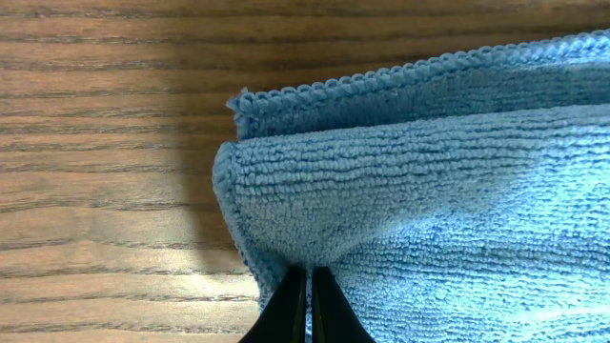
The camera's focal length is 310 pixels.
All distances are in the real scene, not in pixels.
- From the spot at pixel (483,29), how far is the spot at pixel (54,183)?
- 11.8 cm or so.
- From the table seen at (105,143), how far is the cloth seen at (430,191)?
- 8.4 cm or so.
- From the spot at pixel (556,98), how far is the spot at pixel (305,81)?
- 6.5 cm or so.
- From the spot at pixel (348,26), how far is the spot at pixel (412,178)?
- 4.0 cm or so.
